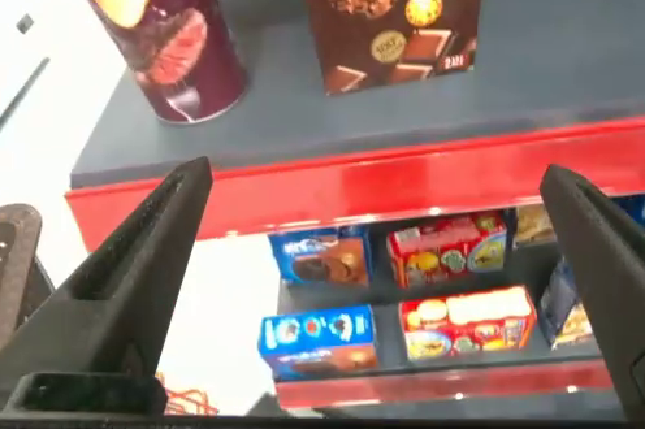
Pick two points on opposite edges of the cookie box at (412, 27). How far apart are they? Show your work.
Physical size ≈ 8.8 cm
Opposite edges: (311, 27), (477, 27)
Apparent size = 477 − 311 = 166 px
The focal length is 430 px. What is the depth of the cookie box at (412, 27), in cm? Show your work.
Distance from the camera = focal length × physical size / apparent size = 430 × 8.8 / 166 = 22.8 cm
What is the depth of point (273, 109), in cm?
24.8
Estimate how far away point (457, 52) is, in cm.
23.5
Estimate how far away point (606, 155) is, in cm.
21.6
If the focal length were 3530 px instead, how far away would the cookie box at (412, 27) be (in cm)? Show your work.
Distance from the camera = focal length × physical size / apparent size = 3530 × 8.8 / 166 = 187.1 cm
